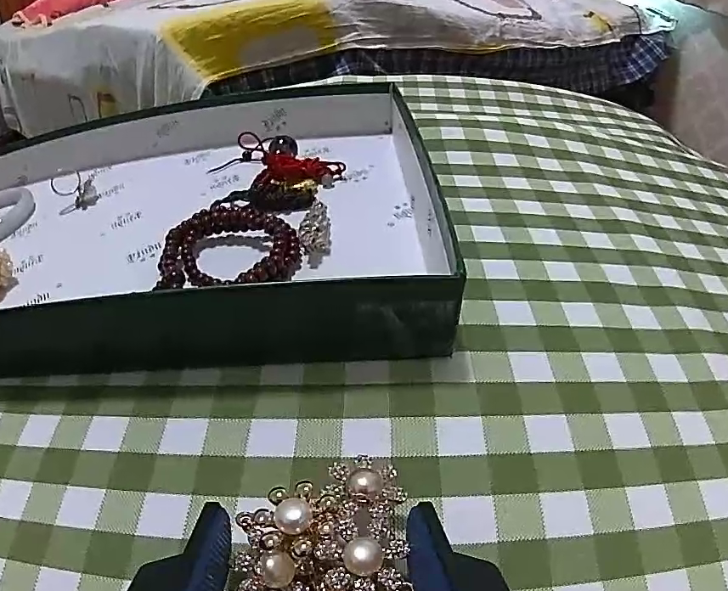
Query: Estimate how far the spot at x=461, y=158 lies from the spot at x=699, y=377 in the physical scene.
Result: 19.2cm
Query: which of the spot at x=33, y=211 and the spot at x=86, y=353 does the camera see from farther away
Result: the spot at x=33, y=211
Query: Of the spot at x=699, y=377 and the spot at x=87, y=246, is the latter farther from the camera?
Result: yes
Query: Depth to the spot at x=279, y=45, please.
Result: 58.2cm
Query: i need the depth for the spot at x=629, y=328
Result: 19.4cm
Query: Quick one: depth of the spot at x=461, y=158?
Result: 31.2cm
